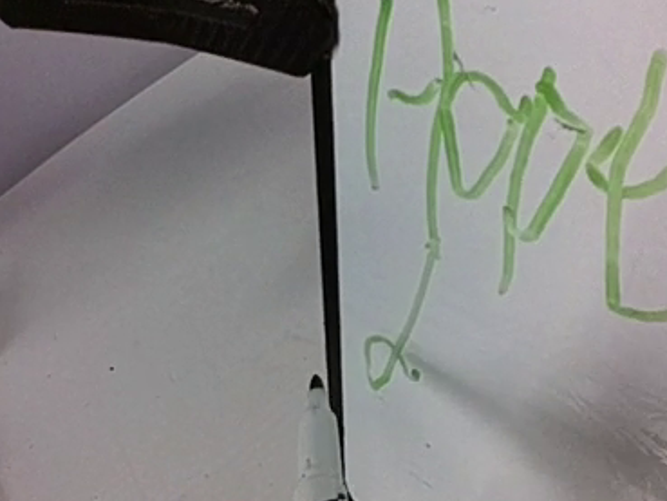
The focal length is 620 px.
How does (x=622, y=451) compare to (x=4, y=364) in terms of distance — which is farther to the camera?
(x=4, y=364)

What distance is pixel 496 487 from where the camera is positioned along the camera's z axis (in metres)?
0.158

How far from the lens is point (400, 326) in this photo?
0.157 m

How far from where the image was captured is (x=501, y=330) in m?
0.131

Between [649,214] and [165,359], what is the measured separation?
0.283m

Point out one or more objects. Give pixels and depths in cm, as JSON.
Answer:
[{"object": "whiteboard", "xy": [521, 398], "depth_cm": 13.6}, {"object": "marker", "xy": [315, 480], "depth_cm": 11.2}]

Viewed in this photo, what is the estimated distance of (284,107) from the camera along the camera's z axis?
0.455 metres

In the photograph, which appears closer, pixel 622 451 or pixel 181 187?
pixel 622 451

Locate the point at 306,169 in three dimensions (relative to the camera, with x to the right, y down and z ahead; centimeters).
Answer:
(-1.7, -5.3, 40.0)

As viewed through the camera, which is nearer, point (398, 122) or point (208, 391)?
point (398, 122)

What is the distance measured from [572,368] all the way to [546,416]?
1.7 cm

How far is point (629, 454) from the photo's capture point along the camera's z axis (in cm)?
11.7

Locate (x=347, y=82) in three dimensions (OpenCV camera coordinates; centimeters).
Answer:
(0.3, -3.6, 13.2)

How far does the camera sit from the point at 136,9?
128 mm

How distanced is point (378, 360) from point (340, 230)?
0.040m

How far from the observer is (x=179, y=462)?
28.5 cm

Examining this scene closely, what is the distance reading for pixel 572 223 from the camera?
10.7cm

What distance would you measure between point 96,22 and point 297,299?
0.219m
